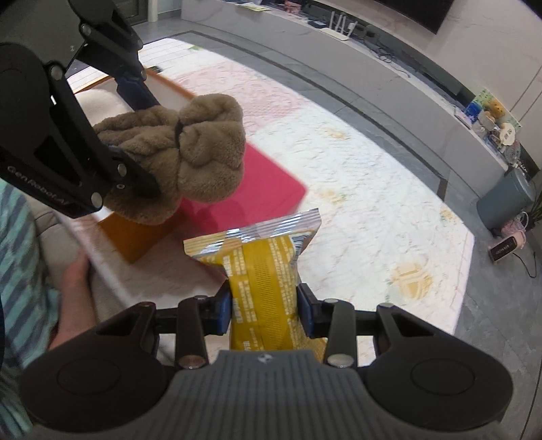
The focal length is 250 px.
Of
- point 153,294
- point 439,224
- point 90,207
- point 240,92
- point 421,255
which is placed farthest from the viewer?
point 240,92

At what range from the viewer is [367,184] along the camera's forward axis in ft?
1.529

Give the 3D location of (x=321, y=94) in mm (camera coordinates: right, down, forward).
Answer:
(306, -806, 1345)

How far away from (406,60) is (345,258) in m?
1.694

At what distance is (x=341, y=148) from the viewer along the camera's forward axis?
0.503 metres

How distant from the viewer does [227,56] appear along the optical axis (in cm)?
139.4

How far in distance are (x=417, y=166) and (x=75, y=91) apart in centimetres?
154.4

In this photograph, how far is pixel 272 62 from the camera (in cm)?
145.4

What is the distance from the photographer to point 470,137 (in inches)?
43.53

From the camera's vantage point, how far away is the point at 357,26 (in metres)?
1.248

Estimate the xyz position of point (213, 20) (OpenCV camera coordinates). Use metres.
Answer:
(-0.494, -1.810, 1.600)

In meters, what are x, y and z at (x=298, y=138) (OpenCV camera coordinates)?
(0.057, -0.182, 0.486)

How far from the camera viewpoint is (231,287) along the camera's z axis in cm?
11.9

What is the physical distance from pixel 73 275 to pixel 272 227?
1.100 feet

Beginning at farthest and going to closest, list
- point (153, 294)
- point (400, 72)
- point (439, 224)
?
point (400, 72) → point (439, 224) → point (153, 294)

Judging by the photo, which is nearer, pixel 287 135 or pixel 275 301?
pixel 275 301

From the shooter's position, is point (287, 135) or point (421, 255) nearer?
point (421, 255)

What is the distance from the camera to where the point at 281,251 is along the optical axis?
0.127 metres

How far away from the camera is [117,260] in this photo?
307 millimetres

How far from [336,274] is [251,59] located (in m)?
1.622

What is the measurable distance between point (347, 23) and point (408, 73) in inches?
21.33

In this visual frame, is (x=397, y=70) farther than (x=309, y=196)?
Yes

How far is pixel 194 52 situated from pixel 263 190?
0.658 meters
